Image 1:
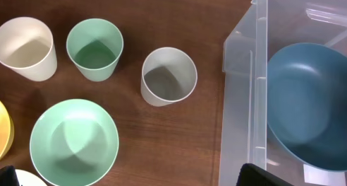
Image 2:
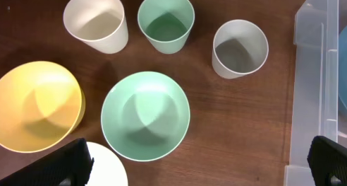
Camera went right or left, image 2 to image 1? right
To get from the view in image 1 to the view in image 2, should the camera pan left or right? left
